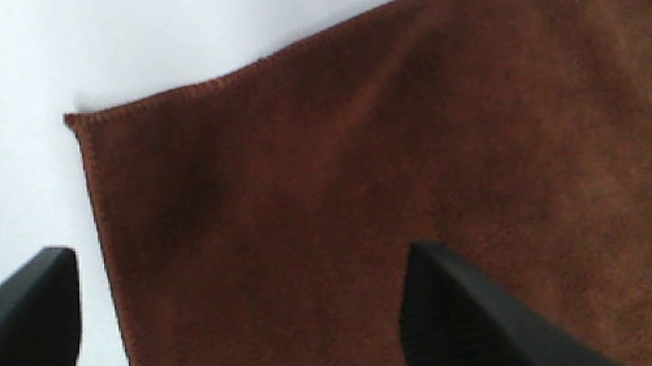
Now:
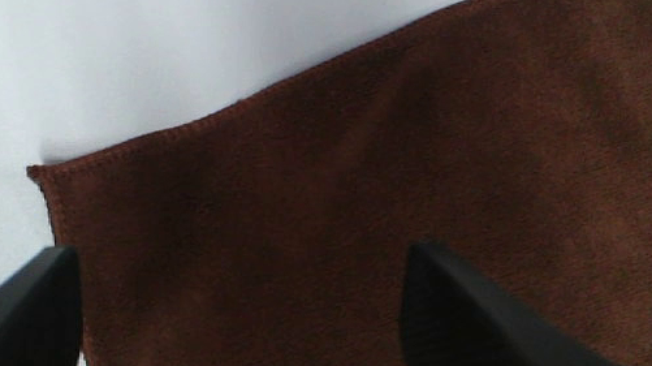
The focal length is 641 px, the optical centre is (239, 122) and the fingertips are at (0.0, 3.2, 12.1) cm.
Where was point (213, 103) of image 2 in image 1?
[235, 61]
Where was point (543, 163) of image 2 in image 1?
[541, 122]
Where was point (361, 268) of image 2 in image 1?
[369, 218]
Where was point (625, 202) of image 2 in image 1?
[617, 160]
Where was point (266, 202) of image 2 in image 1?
[283, 153]
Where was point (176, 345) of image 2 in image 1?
[196, 284]
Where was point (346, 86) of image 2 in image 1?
[360, 45]
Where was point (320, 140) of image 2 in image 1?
[335, 95]
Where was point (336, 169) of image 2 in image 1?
[348, 124]
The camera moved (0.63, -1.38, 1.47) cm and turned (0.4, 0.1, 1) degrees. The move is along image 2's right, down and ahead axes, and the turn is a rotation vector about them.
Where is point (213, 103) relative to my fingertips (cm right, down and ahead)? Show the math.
Same point in image 1: (235, 61)
Lens distortion: small
Without the rotation = (235, 61) rotated by (-0.4, -0.1, -1) degrees = (233, 66)
Disparity in y = 66 − 103 = -37 px
Pixels from centre = 66 − 122 = -56 px
Depth = (focal length × move down − pixels from centre × move ahead) ÷ disparity = (641 × (-1.38) − (-56) × 1.47) ÷ (-37) = (-884.58 − (-82.32)) ÷ (-37) = -802.26 ÷ (-37) = 21.7 cm
Right of the camera = (x − centre x) × depth ÷ focal length = (213 − 239) × 21.7 ÷ 641 = -0.9 cm
Down from the camera = (y − centre y) × depth ÷ focal length = (103 − 122) × 21.7 ÷ 641 = -0.6 cm
From the fingertips = (right, down, depth) − fingertips = (-0.9, -0.6, 21.7) − (0.0, 3.2, 12.1) = (-0.9, -3.8, 9.6) cm
Would the fingertips close on that exact spot? no
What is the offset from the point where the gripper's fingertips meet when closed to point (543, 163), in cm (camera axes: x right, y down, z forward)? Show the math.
Same point in image 1: (541, 122)
Lens distortion: small
Without the rotation = (541, 122) rotated by (-0.4, -0.1, -1) degrees = (540, 121)
Disparity in y = 121 − 163 = -42 px
Pixels from centre = 121 − 122 = -1 px
Depth = (focal length × move down − pixels from centre × move ahead) ÷ disparity = (641 × (-1.38) − (-1) × 1.47) ÷ (-42) = (-884.58 − (-1.47)) ÷ (-42) = -883.11 ÷ (-42) = 21.0 cm
Right of the camera ≈ 9.8 cm
Down from the camera ≈ 1.3 cm
From the fingertips = (right, down, depth) − fingertips = (9.8, 1.3, 21.0) − (0.0, 3.2, 12.1) = (9.8, -1.9, 8.9) cm
Would the fingertips close on that exact spot? no
